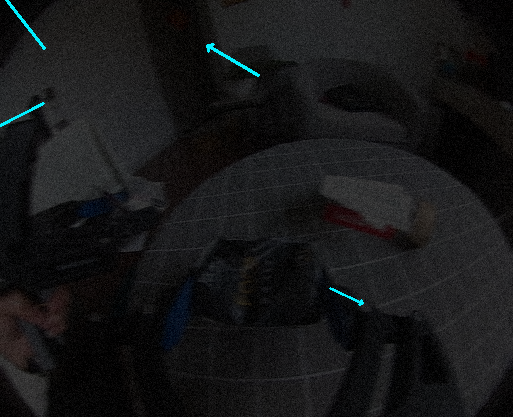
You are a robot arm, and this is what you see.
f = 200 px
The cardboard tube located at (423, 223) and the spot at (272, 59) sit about 1418 mm from each other.
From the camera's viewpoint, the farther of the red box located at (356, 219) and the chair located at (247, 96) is the chair.
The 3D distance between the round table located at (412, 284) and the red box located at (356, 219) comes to 82 mm.
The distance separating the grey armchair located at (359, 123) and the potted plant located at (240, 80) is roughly 814 mm.
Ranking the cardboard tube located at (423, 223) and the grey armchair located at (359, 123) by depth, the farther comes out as the grey armchair.
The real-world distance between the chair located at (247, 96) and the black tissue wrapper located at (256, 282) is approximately 1414 mm.
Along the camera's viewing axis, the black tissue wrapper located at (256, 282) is 101 mm out.
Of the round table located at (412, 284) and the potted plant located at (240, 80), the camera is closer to the round table.
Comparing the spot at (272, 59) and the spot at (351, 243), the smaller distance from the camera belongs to the spot at (351, 243).
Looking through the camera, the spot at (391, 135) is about 759 mm away.
